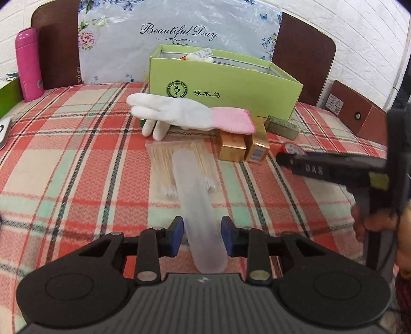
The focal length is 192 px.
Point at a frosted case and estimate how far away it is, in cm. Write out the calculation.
Location: (197, 205)
Edge pixels: (182, 215), (212, 208)
Apparent span = √((212 - 182)² + (215 - 208)²) = 31 px
True span ≈ 2.8 cm
Depth = focal length × true span / apparent span = 192 × 2.8 / 31 = 17.3 cm
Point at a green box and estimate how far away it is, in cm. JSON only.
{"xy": [223, 87], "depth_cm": 30.0}
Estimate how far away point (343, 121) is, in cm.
45.9
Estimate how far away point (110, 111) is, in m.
0.285
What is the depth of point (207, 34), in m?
0.354
